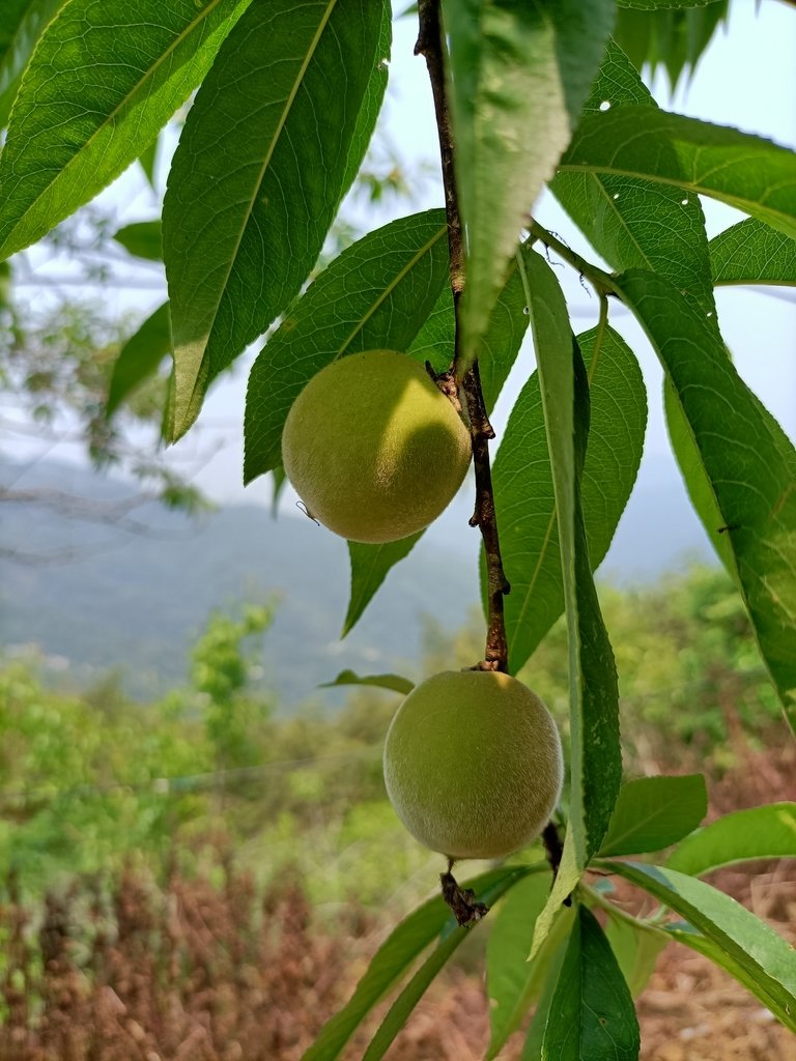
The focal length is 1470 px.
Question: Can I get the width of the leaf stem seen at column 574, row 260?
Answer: ~3 millimetres

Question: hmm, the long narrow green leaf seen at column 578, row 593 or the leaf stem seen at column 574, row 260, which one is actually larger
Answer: the long narrow green leaf

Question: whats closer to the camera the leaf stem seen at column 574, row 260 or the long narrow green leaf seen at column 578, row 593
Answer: the long narrow green leaf

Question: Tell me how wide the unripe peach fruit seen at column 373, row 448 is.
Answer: ~41 millimetres

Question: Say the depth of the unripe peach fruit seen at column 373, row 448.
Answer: ~313 millimetres

